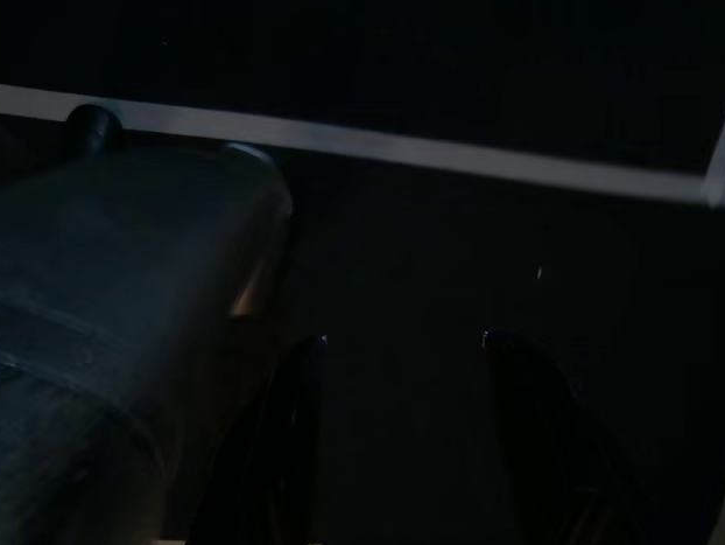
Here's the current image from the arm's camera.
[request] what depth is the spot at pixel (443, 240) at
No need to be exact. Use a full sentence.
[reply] The camera is separated from the spot at pixel (443, 240) by 24 inches.
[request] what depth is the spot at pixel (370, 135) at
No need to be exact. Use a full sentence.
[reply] The camera is separated from the spot at pixel (370, 135) by 22 inches.
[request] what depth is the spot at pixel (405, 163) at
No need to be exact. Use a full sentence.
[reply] The camera is separated from the spot at pixel (405, 163) by 23 inches.
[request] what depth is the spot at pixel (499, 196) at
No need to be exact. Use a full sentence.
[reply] The camera is separated from the spot at pixel (499, 196) by 24 inches.
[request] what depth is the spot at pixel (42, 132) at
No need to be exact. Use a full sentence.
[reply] The camera is separated from the spot at pixel (42, 132) by 21 inches.
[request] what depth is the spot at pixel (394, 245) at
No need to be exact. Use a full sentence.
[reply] The camera is separated from the spot at pixel (394, 245) by 24 inches.
